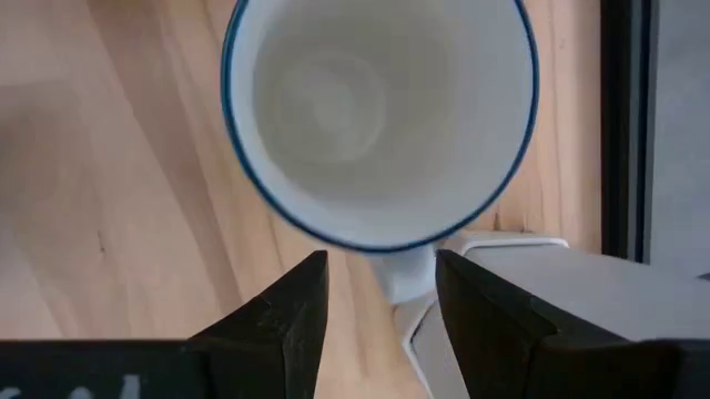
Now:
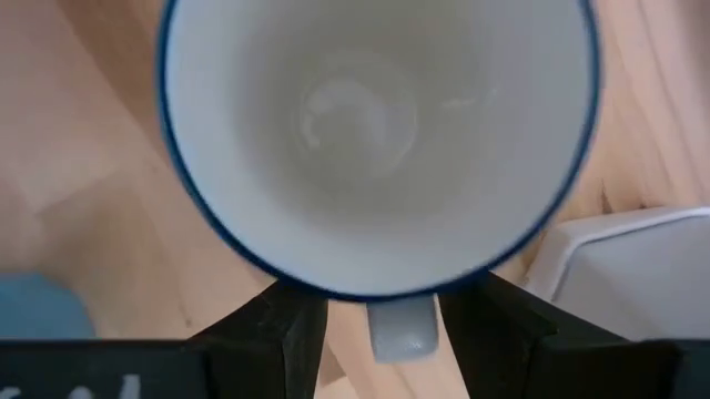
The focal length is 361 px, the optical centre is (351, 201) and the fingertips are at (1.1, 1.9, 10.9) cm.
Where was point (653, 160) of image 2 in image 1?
[537, 195]
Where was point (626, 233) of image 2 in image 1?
[507, 246]
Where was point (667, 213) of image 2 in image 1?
[537, 237]
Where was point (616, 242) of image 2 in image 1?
[498, 251]
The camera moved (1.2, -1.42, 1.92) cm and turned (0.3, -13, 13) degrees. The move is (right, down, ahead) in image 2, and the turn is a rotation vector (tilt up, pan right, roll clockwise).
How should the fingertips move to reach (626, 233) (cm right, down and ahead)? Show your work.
Same point in image 1: (507, 246)
Lens distortion: small
Corrected for the turn = (507, 246) rotated by (-0.3, 13, -13) degrees = (624, 203)
Parallax in y = 203 - 233 = -30 px
Pixels from centre = 203 - 201 = 2 px
Depth = (focal length * move down - pixels from centre * move ahead) / parallax = (361 * (-1.42) - 2 * 1.92) / (-30) = (-512.62 - 3.84) / (-30) = -516.46 / (-30) = 17.2 cm
Right of the camera ≈ 13.3 cm
Down from the camera ≈ 1.6 cm
From the fingertips = (right, down, depth) - fingertips = (13.3, 1.6, 17.2) - (1.1, 1.9, 10.9) = (12.2, -0.3, 6.3) cm
If I closed now, would that point be between the fingertips? no
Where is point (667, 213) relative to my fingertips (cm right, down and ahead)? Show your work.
Same point in image 1: (537, 237)
Lens distortion: small
Corrected for the turn = (537, 237) rotated by (-0.3, 13, -13) degrees = (661, 185)
Parallax in y = 185 - 213 = -28 px
Pixels from centre = 185 - 201 = -16 px
Depth = (focal length * move down - pixels from centre * move ahead) / parallax = (361 * (-1.42) - (-16) * 1.92) / (-28) = (-512.62 - (-30.72)) / (-28) = -481.9 / (-28) = 17.2 cm
Right of the camera ≈ 15.3 cm
Down from the camera ≈ 0.6 cm
From the fingertips = (right, down, depth) - fingertips = (15.3, 0.6, 17.2) - (1.1, 1.9, 10.9) = (14.2, -1.3, 6.3) cm
If I closed now, would that point be between the fingertips? no
